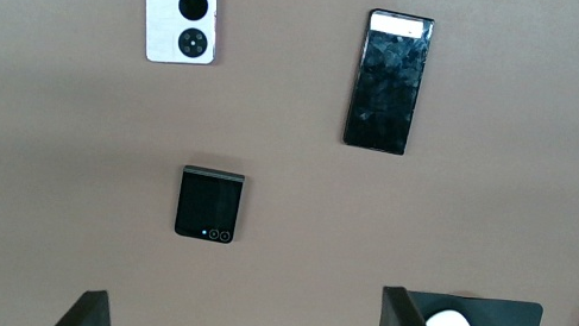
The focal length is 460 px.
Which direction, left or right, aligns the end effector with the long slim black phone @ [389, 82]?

Right, no doubt.

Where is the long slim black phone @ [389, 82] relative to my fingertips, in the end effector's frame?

Move 13.7 cm right, 7.6 cm up and 36.8 cm forward.

